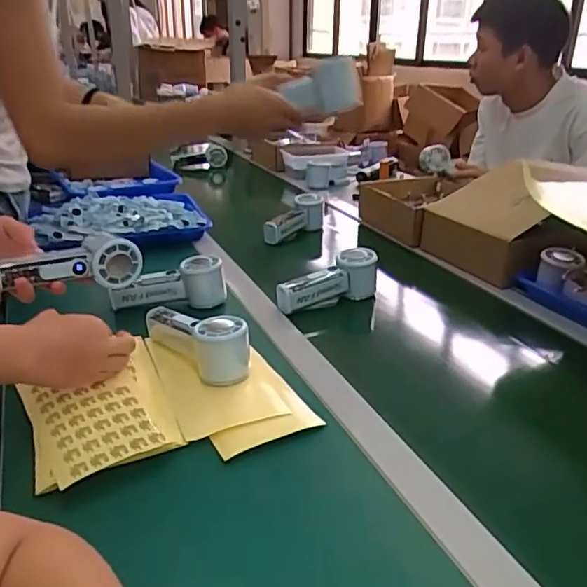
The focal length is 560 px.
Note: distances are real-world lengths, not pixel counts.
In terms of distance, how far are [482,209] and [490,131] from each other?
0.650m

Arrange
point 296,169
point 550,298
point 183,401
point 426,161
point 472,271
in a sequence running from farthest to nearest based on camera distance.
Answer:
point 296,169, point 426,161, point 472,271, point 550,298, point 183,401

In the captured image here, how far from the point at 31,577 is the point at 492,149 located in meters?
1.485

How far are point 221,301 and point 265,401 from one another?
0.789 feet

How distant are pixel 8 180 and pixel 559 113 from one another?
1.179 metres

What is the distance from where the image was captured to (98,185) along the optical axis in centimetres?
122.5

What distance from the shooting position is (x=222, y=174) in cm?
156.9

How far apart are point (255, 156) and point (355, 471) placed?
1210mm

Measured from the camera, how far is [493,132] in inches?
56.96

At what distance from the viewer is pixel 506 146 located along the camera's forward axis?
4.825 ft

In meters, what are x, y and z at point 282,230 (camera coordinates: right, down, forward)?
(-0.019, -0.112, 0.998)

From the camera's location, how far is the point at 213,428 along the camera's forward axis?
521 mm

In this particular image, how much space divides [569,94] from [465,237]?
63.6 cm

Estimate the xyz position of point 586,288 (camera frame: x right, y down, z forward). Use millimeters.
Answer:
(382, -7, 726)

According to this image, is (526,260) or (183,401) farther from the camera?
(526,260)

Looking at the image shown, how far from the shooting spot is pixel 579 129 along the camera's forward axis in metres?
1.226

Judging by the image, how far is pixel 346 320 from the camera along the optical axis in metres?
0.819

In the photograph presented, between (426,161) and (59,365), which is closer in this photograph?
(59,365)

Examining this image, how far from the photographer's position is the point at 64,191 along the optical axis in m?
1.189

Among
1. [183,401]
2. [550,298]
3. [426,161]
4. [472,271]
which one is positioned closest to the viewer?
[183,401]

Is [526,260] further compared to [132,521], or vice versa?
[526,260]

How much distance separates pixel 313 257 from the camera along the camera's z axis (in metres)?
1.030

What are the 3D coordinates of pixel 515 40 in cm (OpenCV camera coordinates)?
(49.6, -56.7, 124.6)
